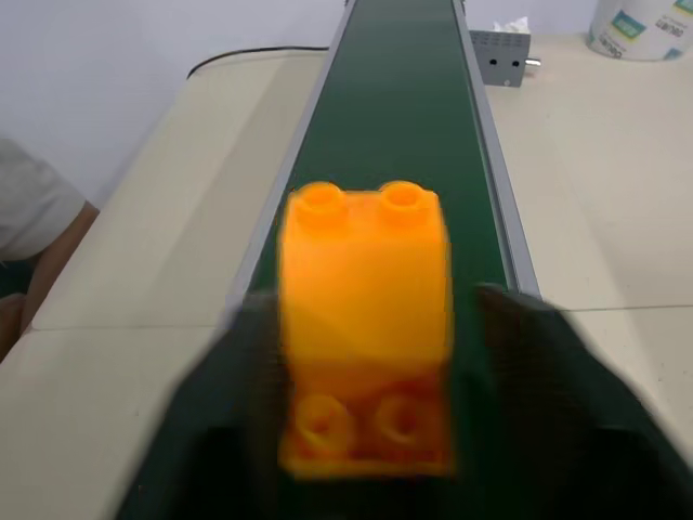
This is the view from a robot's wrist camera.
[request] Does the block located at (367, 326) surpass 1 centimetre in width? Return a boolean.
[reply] true
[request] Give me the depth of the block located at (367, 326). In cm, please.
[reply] 9.0 centimetres
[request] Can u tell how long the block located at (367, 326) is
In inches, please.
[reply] 2.4 inches
